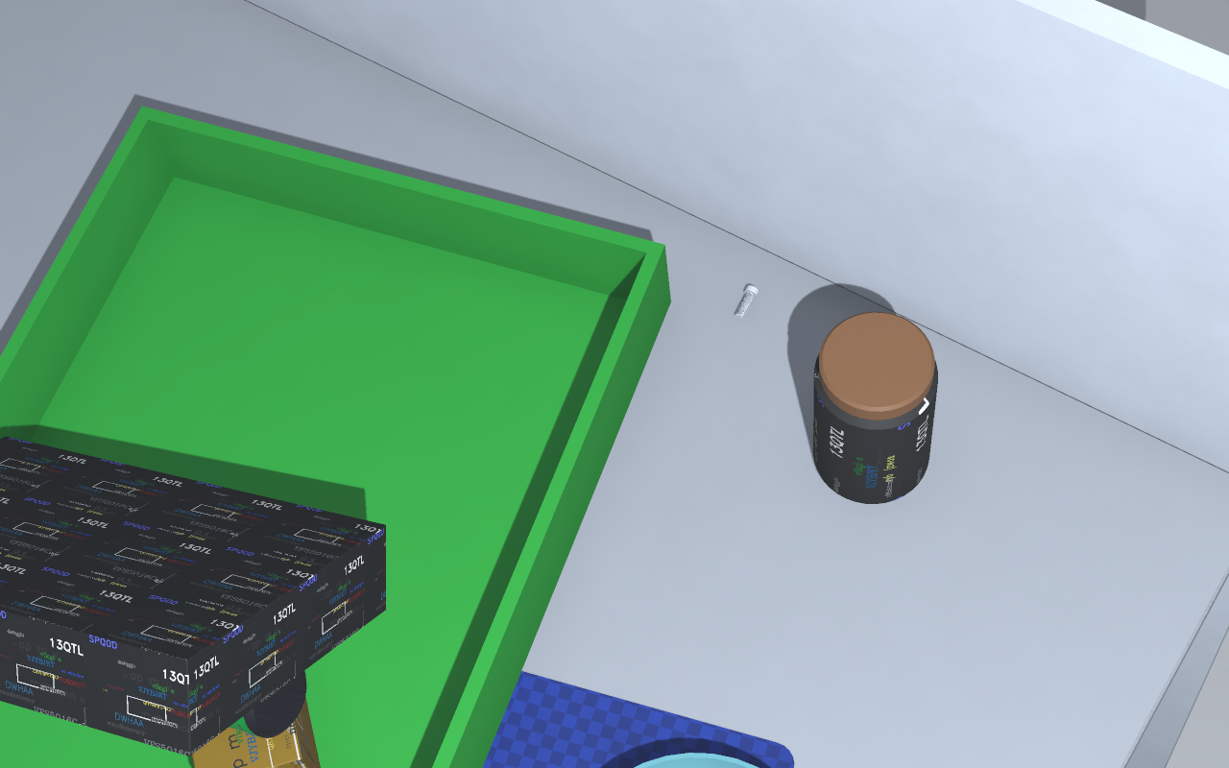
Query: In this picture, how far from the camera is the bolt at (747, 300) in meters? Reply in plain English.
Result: 1.48 meters.
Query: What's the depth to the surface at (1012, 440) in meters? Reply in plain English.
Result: Its depth is about 1.42 meters.
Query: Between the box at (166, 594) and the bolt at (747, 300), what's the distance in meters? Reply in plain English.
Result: About 0.49 meters, straight-line.
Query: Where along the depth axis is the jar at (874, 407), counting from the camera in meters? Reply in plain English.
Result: Looks like 1.29 meters.
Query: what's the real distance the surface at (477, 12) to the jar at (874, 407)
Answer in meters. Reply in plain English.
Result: I'd say 0.41 meters.
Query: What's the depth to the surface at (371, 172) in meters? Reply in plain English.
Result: It's about 1.48 meters away.
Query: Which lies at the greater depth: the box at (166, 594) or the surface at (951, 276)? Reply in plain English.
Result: The surface at (951, 276), I'd say.
